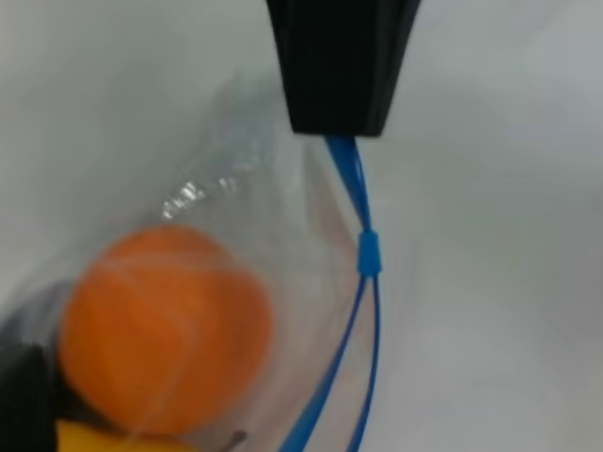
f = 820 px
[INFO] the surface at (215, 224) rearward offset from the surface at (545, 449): 9.3 centimetres
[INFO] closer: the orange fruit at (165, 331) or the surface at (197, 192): The orange fruit at (165, 331)
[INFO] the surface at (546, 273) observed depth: 32.5 centimetres
